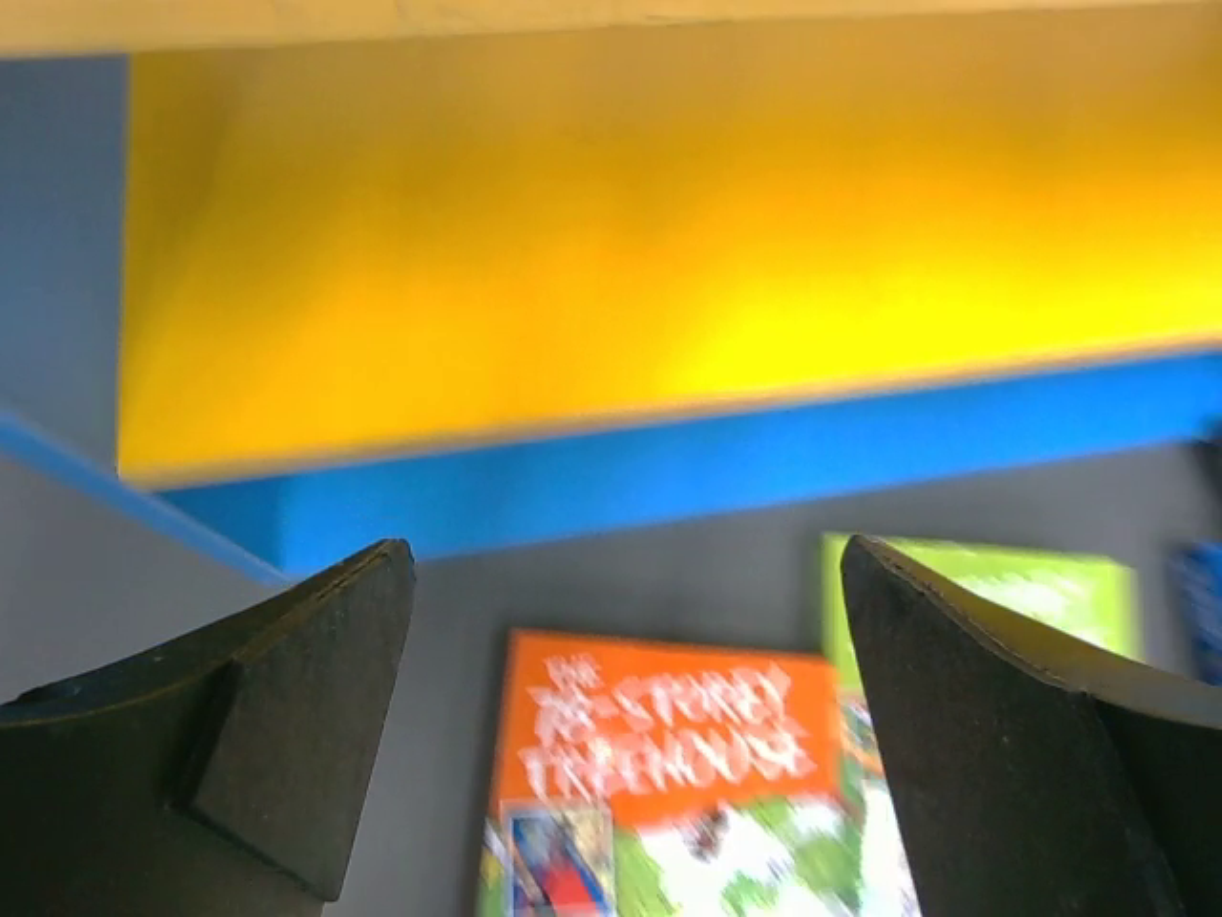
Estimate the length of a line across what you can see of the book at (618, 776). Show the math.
Real size ~ 13.8 cm
Edge pixels: (494, 773), (849, 783)
Apparent size = sqrt((849 - 494)**2 + (783 - 773)**2) = 355 px
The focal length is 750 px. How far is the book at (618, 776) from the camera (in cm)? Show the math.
Distance = focal length * real size / apparent size = 750 * 13.8 / 355 = 29.2 cm
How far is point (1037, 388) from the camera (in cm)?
37.7
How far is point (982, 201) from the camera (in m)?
0.241
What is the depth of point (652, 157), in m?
0.234
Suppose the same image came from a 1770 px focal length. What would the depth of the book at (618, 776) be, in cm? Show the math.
Distance = focal length * real size / apparent size = 1770 * 13.8 / 355 = 68.8 cm
